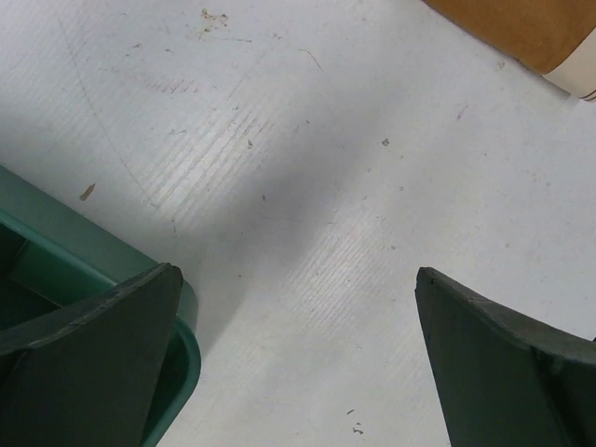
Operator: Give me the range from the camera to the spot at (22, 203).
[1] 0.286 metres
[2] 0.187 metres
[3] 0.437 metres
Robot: 2
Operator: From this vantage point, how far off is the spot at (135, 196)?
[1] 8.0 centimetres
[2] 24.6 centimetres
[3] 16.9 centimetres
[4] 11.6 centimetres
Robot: 2
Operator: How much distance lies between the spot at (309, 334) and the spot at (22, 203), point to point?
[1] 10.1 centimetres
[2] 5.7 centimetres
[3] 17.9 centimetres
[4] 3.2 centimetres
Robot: 3
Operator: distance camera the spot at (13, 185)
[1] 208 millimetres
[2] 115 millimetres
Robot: 1
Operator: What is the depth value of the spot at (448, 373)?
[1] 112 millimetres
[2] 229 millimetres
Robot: 1
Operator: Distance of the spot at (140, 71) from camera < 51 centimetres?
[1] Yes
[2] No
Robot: 1
